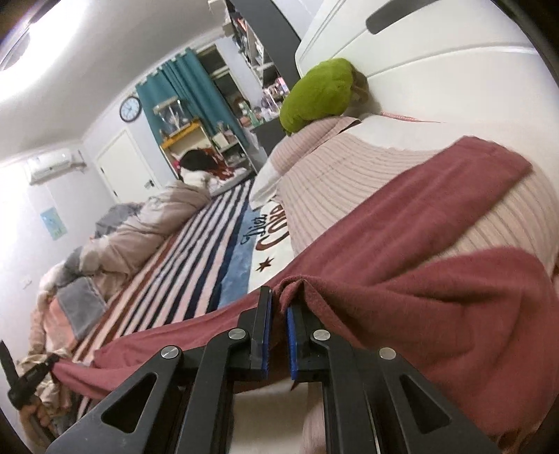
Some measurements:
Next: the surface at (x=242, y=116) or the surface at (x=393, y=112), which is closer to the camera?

Pretty sure it's the surface at (x=393, y=112).

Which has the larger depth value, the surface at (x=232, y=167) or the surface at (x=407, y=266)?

The more distant is the surface at (x=232, y=167).

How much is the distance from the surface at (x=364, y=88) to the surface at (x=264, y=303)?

Best guess: 70.6 centimetres.

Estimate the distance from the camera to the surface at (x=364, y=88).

It's roughly 50.7 centimetres from the lens.

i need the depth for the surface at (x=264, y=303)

9.8 centimetres, roughly.

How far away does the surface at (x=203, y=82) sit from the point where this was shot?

Roughly 220.4 centimetres from the viewpoint.

